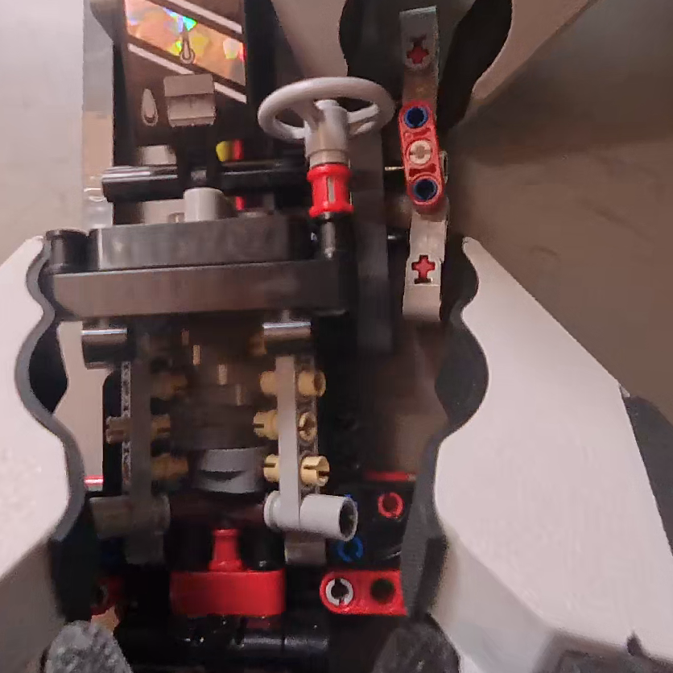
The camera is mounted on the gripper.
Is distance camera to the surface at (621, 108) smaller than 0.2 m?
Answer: Yep.
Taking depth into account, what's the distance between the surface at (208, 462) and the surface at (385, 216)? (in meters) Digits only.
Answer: 0.070
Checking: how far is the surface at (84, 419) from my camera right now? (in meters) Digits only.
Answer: 0.156
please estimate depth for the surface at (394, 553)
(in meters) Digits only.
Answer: 0.131
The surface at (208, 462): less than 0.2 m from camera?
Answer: Yep.
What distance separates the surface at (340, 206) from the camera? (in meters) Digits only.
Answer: 0.108
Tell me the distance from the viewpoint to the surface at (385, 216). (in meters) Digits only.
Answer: 0.152
